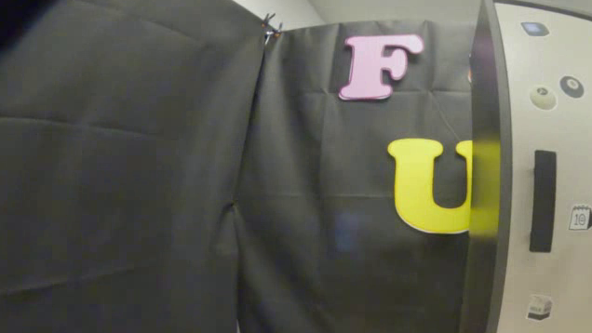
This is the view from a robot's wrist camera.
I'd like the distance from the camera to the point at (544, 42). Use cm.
32.7 cm
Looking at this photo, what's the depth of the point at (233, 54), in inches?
45.0 in
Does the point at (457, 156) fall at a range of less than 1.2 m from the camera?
yes
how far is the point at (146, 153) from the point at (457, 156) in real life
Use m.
0.927 m
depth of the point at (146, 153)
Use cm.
81.7 cm
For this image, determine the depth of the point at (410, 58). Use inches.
39.4 in
